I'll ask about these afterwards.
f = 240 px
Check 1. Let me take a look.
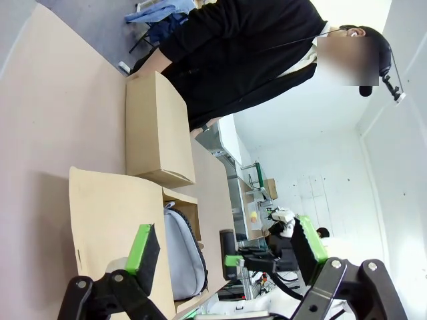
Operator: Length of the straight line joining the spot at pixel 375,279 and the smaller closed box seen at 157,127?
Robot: About 45.6 cm, straight-line.
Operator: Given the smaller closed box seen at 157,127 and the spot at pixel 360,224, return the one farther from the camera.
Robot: Probably the spot at pixel 360,224.
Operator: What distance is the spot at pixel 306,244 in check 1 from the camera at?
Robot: It's 11.1 cm away.
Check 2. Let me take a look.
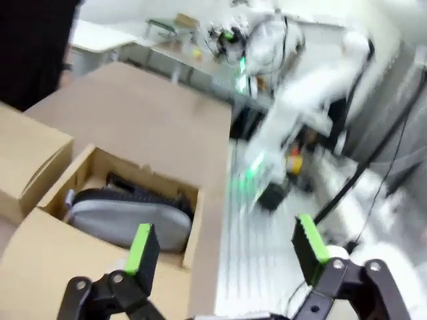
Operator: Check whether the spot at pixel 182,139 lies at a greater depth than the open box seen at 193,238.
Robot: Yes.
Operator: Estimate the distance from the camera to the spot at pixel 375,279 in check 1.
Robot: Somewhere near 7.4 cm.
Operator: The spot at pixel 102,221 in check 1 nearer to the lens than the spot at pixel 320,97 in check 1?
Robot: Yes.
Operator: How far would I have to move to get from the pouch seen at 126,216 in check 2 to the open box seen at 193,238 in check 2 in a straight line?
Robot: About 10.5 cm, straight-line.
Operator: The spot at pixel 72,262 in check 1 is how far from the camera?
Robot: I'd say 29.7 cm.
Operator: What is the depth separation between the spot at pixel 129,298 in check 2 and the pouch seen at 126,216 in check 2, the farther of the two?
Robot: By about 26.0 cm.
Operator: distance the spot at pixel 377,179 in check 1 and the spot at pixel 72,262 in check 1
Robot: They're about 403.8 cm apart.
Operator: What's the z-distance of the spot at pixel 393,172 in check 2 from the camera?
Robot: I'd estimate 138.9 cm.
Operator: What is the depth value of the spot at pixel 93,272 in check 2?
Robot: Its depth is about 25.1 cm.
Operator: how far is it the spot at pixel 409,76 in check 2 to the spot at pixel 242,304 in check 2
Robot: 330.9 cm or so.
